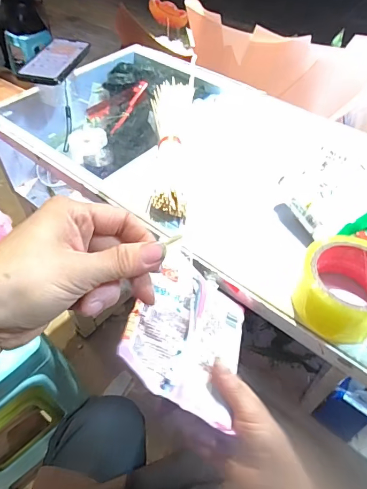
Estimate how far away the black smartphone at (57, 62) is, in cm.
64.1
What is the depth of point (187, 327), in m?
0.345
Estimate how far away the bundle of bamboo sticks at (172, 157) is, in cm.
58.5
